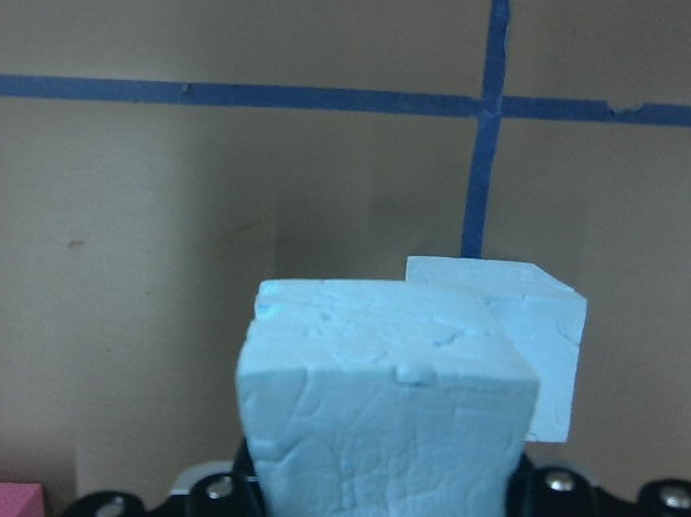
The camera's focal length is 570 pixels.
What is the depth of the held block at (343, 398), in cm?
11.5
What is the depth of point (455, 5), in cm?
25.5
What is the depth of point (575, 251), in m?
0.276
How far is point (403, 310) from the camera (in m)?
0.141
